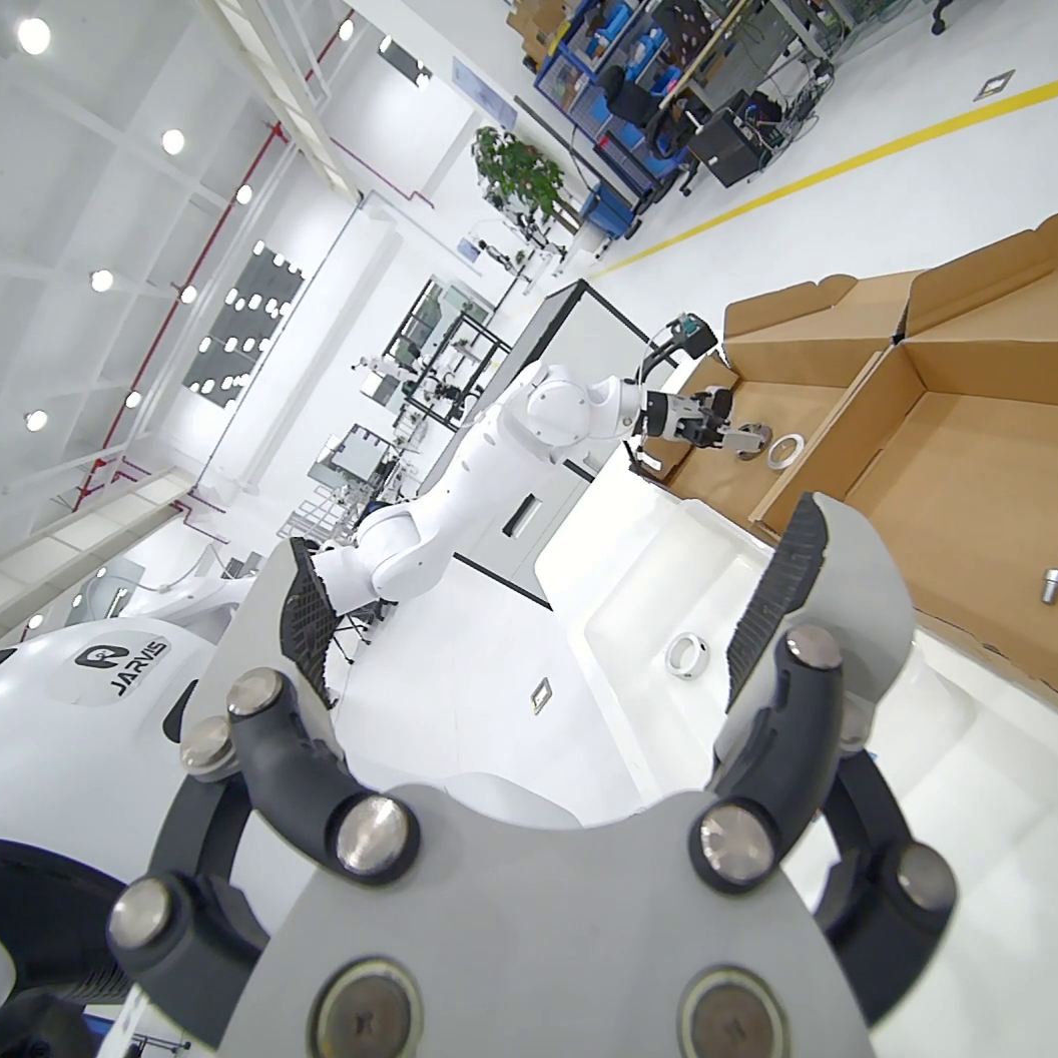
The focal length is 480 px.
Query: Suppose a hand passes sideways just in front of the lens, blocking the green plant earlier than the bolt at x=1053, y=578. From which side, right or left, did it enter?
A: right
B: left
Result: B: left
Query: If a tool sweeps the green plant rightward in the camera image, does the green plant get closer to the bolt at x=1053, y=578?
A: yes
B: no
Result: A: yes
